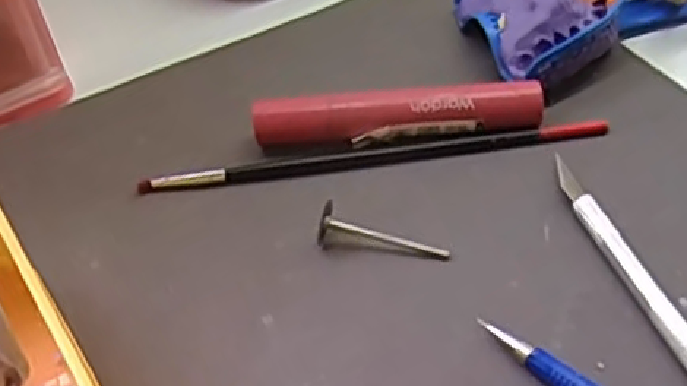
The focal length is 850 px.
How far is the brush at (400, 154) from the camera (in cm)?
31.3
